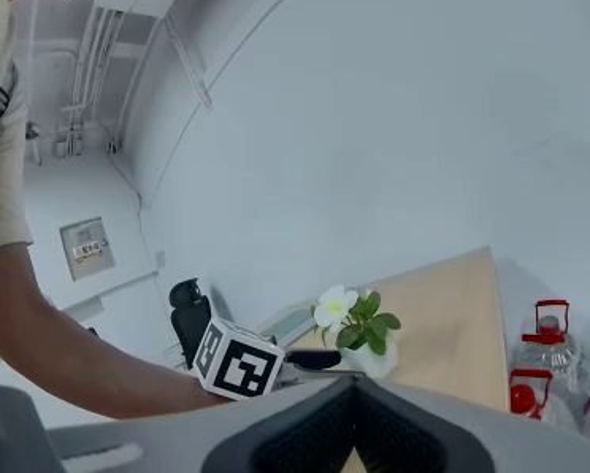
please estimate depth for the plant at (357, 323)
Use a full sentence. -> Measured from the camera, the plant at (357, 323) is 27.9 centimetres away.
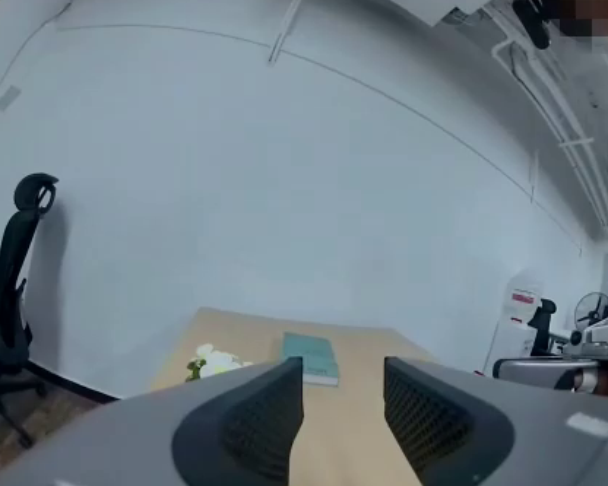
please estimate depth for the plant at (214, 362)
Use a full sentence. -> Measured from the camera, the plant at (214, 362) is 32.2 centimetres away.
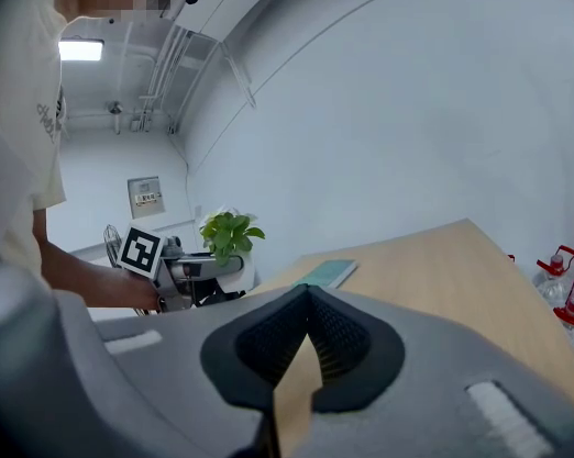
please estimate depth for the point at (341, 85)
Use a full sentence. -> Measured from the camera, the point at (341, 85) is 69.1 centimetres away.
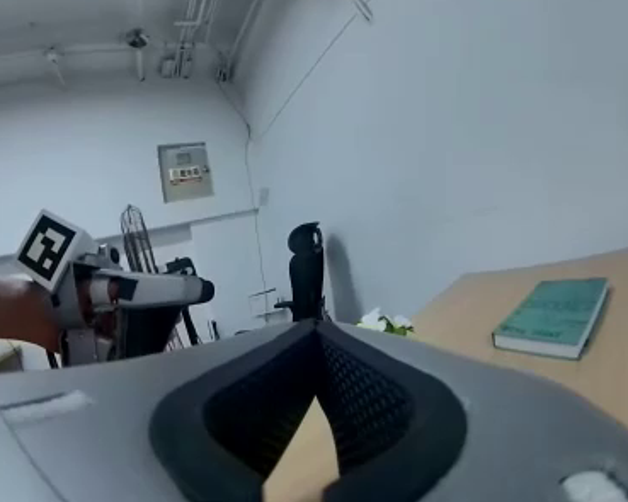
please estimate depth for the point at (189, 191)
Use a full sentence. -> Measured from the camera, the point at (189, 191) is 212.8 centimetres away.
